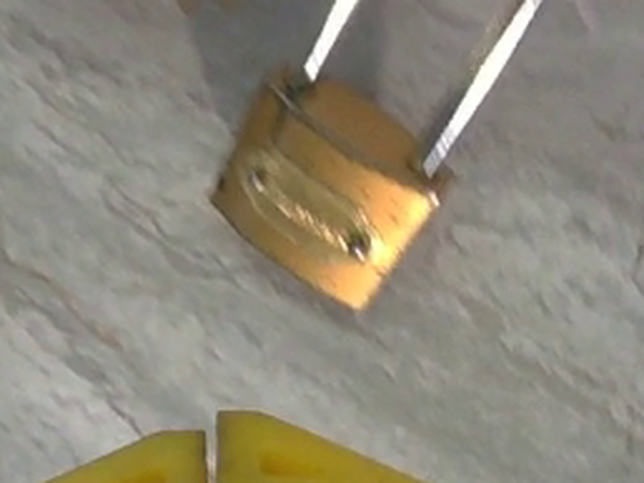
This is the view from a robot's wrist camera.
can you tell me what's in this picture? a brass-colored padlock with silver bars lies on a grey stone-look surface, with the tips of two yellow gripper fingers at the bottom edge.
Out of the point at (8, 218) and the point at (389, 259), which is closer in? The point at (389, 259) sits closer.
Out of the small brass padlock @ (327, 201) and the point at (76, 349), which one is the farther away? The point at (76, 349).
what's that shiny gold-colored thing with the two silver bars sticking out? it looks like a brass padlock.
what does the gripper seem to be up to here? probably reaching for a padlock
